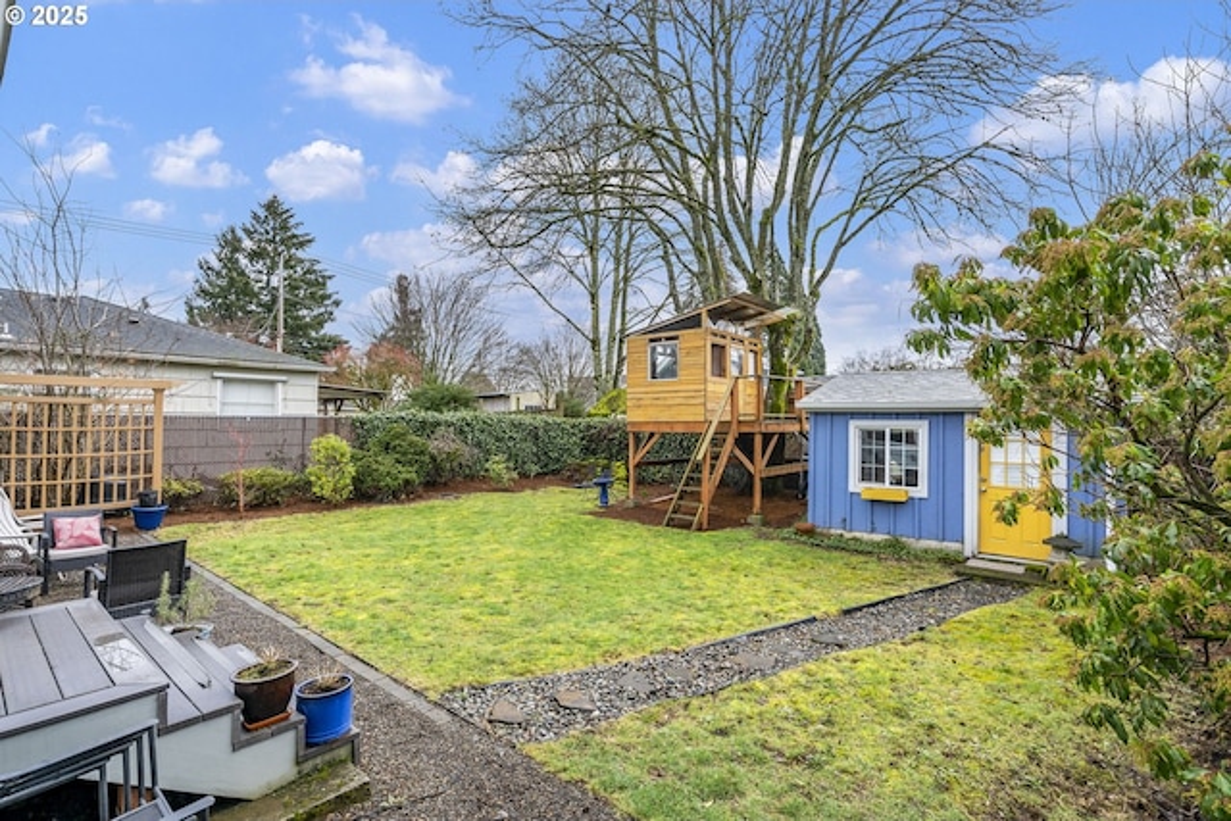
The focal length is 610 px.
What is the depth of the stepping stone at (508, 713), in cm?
353.9
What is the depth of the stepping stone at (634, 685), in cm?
402.3
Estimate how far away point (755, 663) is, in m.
4.46
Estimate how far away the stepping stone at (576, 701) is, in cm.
374.0
